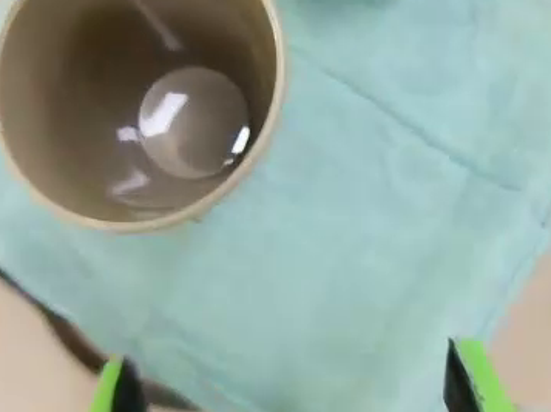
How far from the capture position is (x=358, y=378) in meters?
0.303

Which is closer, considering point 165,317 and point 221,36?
point 221,36

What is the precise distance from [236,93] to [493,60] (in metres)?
0.151

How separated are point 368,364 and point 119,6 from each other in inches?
8.84

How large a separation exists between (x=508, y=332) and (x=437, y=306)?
0.226 feet

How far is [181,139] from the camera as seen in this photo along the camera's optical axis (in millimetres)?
307

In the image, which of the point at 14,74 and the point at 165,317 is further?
the point at 165,317

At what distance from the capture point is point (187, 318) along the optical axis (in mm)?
306

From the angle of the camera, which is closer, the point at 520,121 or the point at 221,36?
the point at 221,36

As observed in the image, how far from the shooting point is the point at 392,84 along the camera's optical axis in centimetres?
30.8

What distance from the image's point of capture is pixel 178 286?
1.004ft

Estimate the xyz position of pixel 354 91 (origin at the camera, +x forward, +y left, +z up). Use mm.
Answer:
(308, -44, 64)

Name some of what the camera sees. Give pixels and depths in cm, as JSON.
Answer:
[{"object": "tan tumbler", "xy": [135, 73], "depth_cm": 26.6}]

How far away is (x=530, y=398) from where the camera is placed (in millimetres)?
331

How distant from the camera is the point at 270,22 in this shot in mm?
148

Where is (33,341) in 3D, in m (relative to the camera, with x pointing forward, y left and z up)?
(0.313, 0.148, -0.082)

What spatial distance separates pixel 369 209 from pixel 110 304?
0.155m

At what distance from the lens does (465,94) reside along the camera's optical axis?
0.307 m
